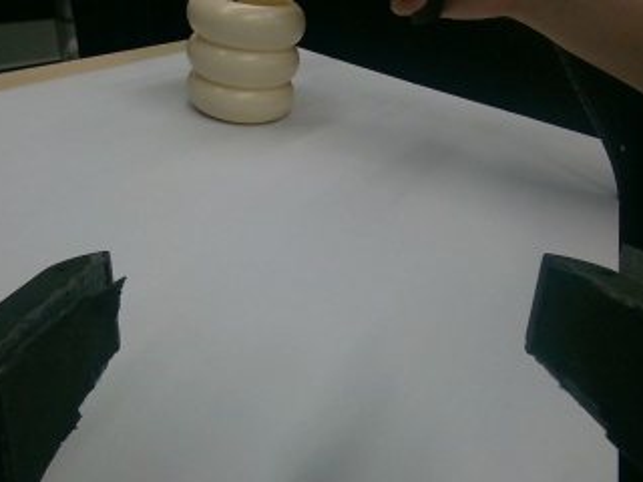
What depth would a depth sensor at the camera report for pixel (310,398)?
0.185 m

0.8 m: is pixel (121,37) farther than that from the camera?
yes

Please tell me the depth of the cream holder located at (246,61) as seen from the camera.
0.354 m

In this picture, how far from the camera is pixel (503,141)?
0.477 m

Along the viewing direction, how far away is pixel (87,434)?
0.152 m

